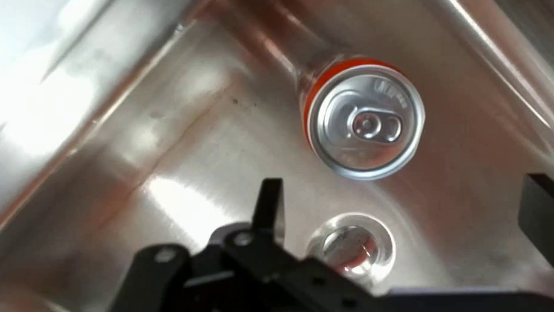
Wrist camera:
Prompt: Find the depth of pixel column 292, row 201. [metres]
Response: That's 0.297 m.

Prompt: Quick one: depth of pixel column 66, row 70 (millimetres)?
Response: 186 mm from the camera.

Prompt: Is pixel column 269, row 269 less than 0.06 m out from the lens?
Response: Nope

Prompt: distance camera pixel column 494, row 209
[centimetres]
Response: Estimated at 29.9 cm.

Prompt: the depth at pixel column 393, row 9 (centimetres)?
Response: Looks like 26.0 cm.

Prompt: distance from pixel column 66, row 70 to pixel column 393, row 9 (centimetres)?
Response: Just about 18.0 cm.

